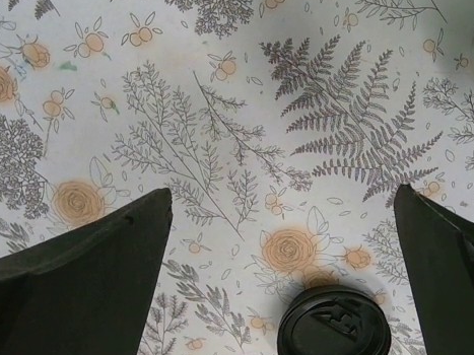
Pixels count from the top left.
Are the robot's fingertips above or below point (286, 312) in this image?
above
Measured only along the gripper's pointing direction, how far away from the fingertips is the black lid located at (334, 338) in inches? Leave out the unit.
0.4
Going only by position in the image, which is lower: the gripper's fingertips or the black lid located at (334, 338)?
the black lid located at (334, 338)
